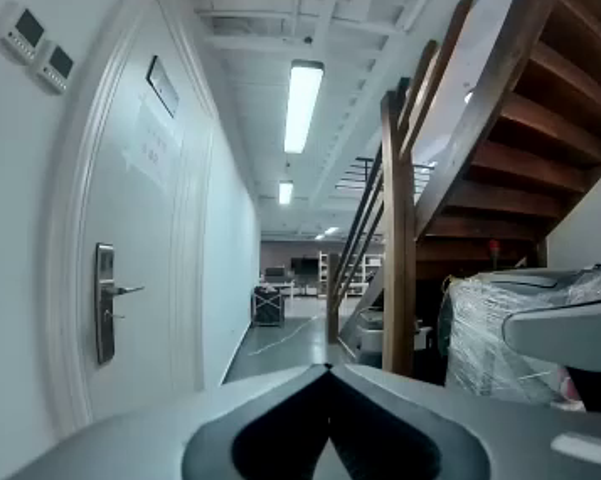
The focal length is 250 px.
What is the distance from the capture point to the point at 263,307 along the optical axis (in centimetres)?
417.2

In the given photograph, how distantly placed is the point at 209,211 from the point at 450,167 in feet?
4.89

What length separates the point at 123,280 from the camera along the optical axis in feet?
2.38

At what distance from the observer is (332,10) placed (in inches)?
36.99

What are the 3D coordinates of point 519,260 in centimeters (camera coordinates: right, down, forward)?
(182.4, 17.4, 169.0)

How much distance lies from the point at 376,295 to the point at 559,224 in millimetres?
1670

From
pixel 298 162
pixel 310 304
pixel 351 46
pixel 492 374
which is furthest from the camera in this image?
pixel 310 304

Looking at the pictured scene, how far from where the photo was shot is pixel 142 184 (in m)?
0.82

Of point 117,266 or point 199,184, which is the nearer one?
point 117,266

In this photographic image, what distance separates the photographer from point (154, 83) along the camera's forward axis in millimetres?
776

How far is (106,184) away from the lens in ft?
2.05

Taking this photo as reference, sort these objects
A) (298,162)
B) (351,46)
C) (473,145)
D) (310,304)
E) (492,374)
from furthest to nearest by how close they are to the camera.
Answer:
(310,304) → (298,162) → (351,46) → (473,145) → (492,374)

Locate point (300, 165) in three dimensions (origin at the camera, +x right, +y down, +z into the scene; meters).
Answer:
(-0.009, -1.051, 3.534)

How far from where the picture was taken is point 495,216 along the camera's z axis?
1424mm

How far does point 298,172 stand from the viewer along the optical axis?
374.5cm

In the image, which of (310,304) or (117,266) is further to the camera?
(310,304)

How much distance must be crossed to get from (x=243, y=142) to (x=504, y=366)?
2.98m

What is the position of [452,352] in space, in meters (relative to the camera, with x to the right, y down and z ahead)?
(0.663, 0.508, 0.959)

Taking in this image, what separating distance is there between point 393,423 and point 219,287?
2126 millimetres

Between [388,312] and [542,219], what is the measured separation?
4.449 ft

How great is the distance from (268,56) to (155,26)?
1074 millimetres

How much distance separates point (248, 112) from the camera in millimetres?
2273

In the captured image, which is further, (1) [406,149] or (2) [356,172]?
(2) [356,172]
